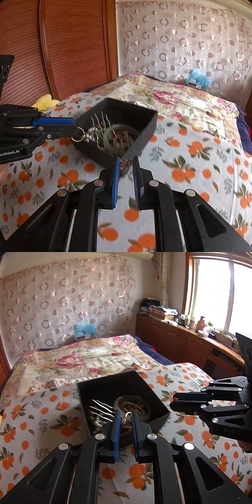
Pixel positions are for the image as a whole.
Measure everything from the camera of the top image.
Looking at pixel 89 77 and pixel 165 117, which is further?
pixel 89 77

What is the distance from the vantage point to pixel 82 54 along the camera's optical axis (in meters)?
0.892

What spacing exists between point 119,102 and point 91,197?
0.217m

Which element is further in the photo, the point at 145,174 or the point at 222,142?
the point at 222,142

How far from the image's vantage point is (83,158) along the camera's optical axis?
0.212m

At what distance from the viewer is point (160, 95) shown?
1.032 metres

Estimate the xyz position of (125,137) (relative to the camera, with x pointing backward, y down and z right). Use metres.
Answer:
(-0.219, 0.020, -0.001)

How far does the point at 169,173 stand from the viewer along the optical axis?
0.592 feet

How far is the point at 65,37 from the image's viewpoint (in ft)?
2.187

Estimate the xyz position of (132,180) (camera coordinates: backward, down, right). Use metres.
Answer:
(-0.175, 0.087, 0.011)

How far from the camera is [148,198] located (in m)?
0.068

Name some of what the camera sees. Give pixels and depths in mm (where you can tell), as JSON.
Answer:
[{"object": "wooden wardrobe", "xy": [58, 48], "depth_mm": 672}, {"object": "orange-print bedspread", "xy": [194, 174], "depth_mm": 171}, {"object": "green bangle", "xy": [120, 126]}, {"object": "black box", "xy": [143, 124]}]

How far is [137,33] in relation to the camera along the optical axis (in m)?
1.594

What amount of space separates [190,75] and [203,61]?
345 millimetres

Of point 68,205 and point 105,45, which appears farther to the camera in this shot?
point 105,45

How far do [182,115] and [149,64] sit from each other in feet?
4.868

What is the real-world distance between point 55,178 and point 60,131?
116 mm

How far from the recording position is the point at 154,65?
1.824 m
